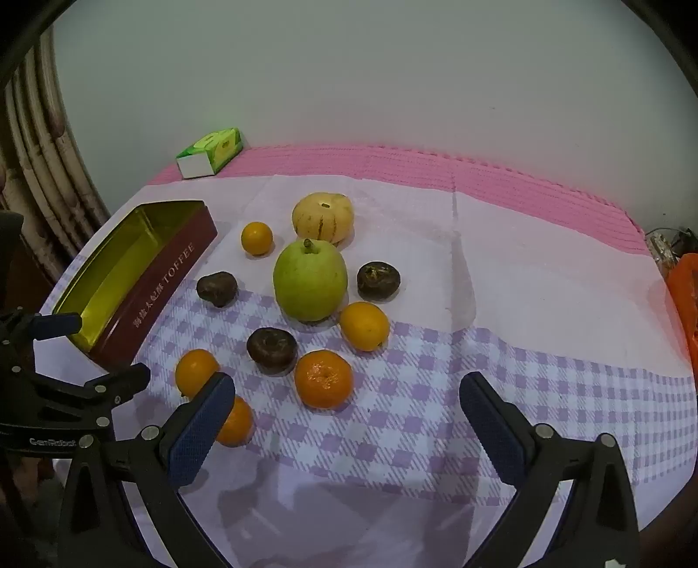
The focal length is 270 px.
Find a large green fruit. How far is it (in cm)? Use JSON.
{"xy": [311, 269], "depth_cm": 19.3}
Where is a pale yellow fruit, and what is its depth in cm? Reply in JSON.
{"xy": [321, 216], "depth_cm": 25.5}
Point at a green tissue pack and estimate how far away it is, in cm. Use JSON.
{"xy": [204, 158], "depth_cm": 42.8}
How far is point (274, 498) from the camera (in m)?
0.143
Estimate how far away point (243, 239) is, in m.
0.273
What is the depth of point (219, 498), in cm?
14.0
